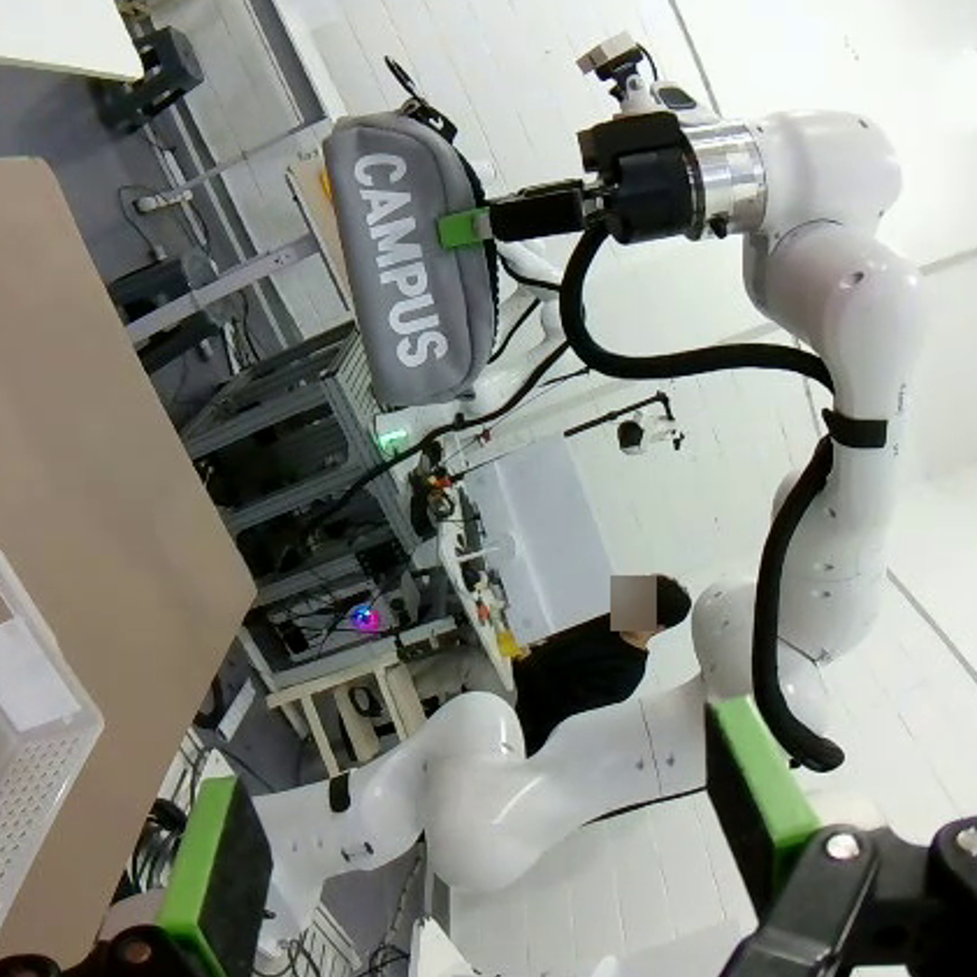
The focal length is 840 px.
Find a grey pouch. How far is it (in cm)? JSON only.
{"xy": [423, 300], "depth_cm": 57.1}
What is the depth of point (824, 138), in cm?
52.0
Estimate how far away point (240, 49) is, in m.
3.51
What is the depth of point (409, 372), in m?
0.58
